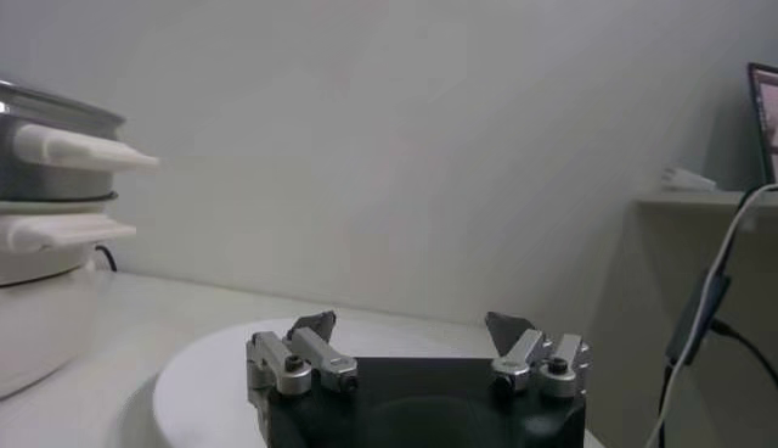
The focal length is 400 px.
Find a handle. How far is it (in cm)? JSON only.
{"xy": [50, 146], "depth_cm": 25.1}
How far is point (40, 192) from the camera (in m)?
0.27
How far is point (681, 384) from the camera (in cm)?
83.9
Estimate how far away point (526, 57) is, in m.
0.68
